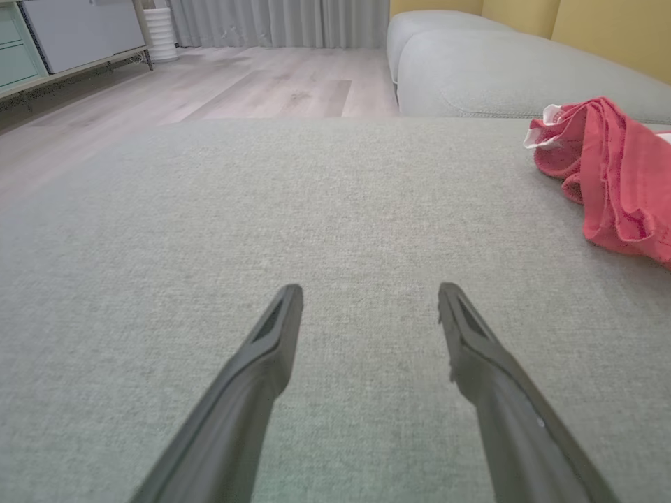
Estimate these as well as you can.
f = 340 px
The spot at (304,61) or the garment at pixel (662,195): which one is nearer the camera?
The garment at pixel (662,195)
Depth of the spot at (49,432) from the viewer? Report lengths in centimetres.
14.1 centimetres
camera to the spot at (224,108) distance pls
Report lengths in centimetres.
177.8 centimetres
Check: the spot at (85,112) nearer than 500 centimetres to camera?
Yes
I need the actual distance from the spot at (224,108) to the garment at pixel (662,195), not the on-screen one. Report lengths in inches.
74.6 inches
